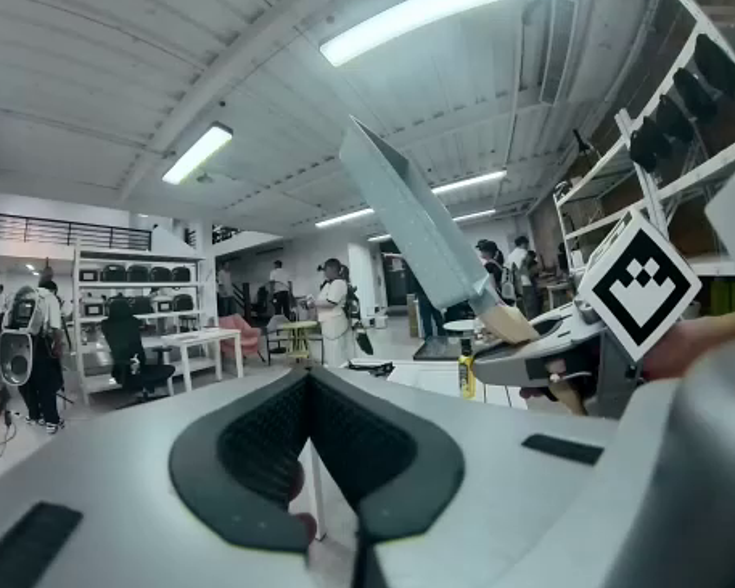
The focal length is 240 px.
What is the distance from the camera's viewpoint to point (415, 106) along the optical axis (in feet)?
6.833

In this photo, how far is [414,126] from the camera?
2402 millimetres

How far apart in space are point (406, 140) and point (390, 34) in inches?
63.95

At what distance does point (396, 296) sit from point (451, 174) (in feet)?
11.138

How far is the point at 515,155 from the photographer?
3.489m

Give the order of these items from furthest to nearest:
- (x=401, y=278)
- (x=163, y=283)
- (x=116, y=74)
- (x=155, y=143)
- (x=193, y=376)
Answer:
(x=401, y=278)
(x=193, y=376)
(x=163, y=283)
(x=155, y=143)
(x=116, y=74)

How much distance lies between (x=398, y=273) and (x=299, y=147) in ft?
14.887

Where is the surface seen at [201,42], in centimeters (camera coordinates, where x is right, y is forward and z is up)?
(-98.2, 80.6, 163.3)

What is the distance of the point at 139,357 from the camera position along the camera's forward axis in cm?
184.4

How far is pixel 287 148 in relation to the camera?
7.944 feet

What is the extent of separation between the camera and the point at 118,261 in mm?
2233

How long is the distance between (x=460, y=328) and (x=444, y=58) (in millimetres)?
2470

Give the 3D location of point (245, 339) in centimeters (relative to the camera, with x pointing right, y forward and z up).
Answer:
(-194.6, 363.9, -80.9)

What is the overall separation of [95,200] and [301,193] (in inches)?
133.28

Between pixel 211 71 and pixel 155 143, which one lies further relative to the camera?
pixel 155 143

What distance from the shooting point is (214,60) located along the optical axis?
0.983m

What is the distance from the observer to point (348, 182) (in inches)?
147.65

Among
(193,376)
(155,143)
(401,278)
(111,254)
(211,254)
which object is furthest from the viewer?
(401,278)

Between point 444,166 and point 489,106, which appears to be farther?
point 444,166

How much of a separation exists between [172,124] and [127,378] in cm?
246.0

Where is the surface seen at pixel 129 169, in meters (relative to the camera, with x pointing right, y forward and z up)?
(-2.880, 1.805, 1.475)

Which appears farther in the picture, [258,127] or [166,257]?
[166,257]

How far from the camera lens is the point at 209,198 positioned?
3259mm
